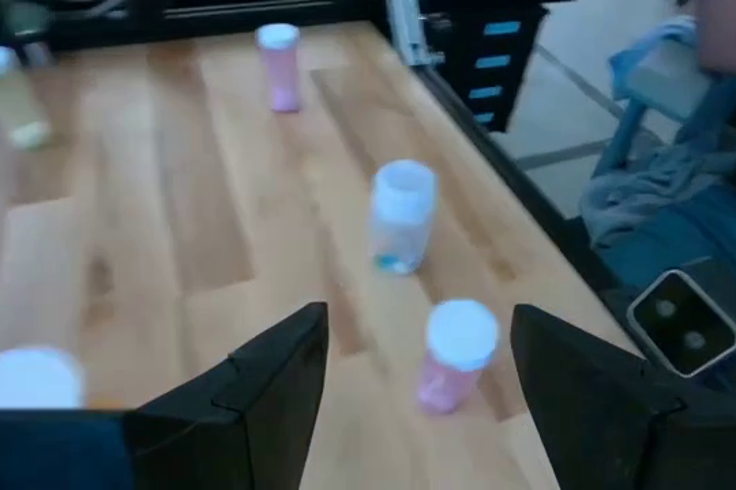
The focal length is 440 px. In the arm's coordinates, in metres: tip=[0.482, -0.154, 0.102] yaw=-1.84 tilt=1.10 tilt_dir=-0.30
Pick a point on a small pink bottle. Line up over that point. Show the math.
Small pink bottle: at (453, 357)
Where the gripper would land: (398, 466)
Offset right in the image: about 0.016 m
Offset up in the image: about 0.020 m
Image right, in the arm's axes = (cos(yaw), sin(yaw)) = (cos(-1.84), sin(-1.84)) = (-0.266, -0.964)
Image up, in the arm's axes = (-sin(yaw), cos(yaw)) = (0.964, -0.266)
Move = offset right * image right + offset up * image up = 0.016 * (-0.266, -0.964) + 0.020 * (0.964, -0.266) = (0.015, -0.021) m
Target = tip + move = (0.482, -0.154) + (0.015, -0.021) = (0.497, -0.175) m
Distance to move = sqrt(0.015^2 + (-0.021)^2) = 0.026 m
Lined up before the move (within 0.02 m)? 0.026 >= 0.02, so no
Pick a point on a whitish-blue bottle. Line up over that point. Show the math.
Whitish-blue bottle: at (402, 217)
Where the gripper would land: (398, 466)
Offset right in the image: about 0.000 m
Offset up in the image: about 0.101 m
Image right, in the arm's axes = (cos(yaw), sin(yaw)) = (cos(-1.84), sin(-1.84)) = (-0.266, -0.964)
Image up, in the arm's axes = (-sin(yaw), cos(yaw)) = (0.964, -0.266)
Move = offset right * image right + offset up * image up = 0.000 * (-0.266, -0.964) + 0.101 * (0.964, -0.266) = (0.097, -0.027) m
Target = tip + move = (0.482, -0.154) + (0.097, -0.027) = (0.579, -0.181) m
Distance to move = sqrt(0.097^2 + (-0.027)^2) = 0.101 m
Lined up before the move (within 0.02 m)? 0.101 >= 0.02, so no
